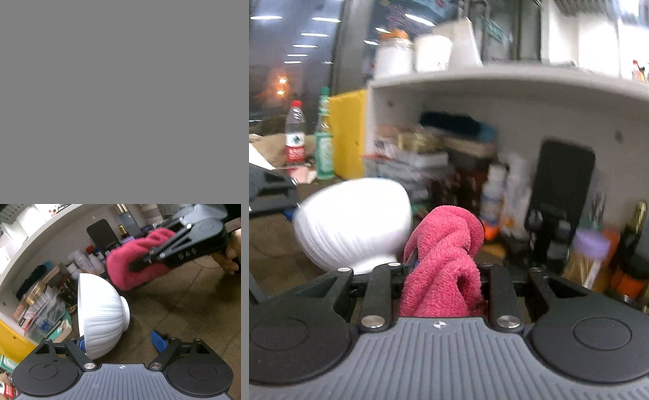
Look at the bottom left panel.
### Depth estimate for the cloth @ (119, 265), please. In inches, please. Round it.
6

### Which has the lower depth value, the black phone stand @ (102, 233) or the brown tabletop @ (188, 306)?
brown tabletop

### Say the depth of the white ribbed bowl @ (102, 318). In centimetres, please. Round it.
11

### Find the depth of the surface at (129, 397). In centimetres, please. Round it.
4

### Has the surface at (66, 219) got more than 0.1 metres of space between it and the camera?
yes

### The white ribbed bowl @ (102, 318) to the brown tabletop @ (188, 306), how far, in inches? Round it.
5

